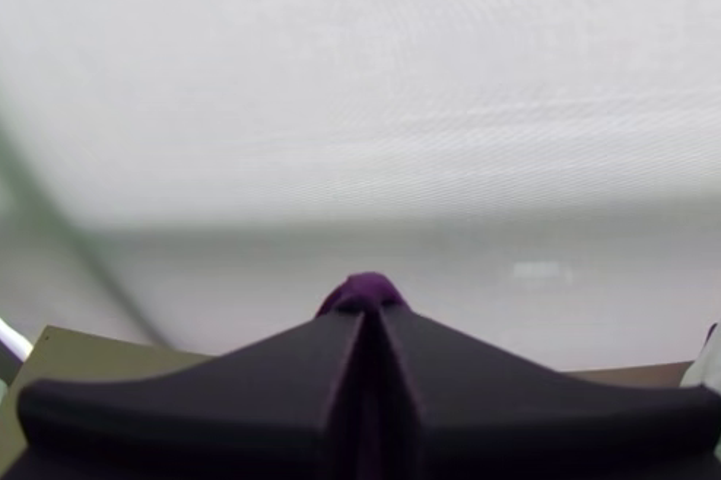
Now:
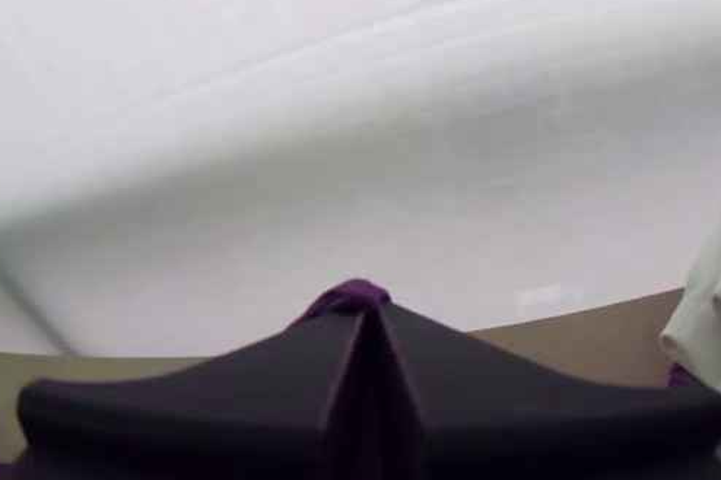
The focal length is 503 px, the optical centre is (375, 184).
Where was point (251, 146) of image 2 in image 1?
[385, 225]
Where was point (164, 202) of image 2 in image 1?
[293, 248]
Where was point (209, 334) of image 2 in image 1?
hidden
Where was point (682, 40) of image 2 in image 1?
[719, 198]
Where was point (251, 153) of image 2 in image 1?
[383, 229]
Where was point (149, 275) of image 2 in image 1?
[259, 293]
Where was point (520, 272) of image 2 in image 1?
[563, 329]
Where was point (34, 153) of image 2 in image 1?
[169, 190]
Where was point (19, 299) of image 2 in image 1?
[110, 289]
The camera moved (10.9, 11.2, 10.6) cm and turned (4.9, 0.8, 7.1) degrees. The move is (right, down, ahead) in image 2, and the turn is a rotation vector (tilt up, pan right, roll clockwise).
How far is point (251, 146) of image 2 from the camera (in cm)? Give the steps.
Match in image 1: (385, 225)
Lens distortion: small
Corrected for the turn = (385, 225) rotated by (-4.9, -0.8, -7.1) degrees = (386, 267)
Shift in x = 386 - 251 = 135 px
Pixels from centre = 386 - 375 = 11 px
Depth = (focal length * move right - pixels from centre * move ahead) / shift = (503 * 10.9 - 11 * 10.6) / 135 = (5482.7 - 116.6) / 135 = 5366.1 / 135 = 39.7 cm
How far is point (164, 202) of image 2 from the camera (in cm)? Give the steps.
Match in image 1: (293, 248)
Lens distortion: too large to triangulate
Estimated depth ~ 43.4 cm
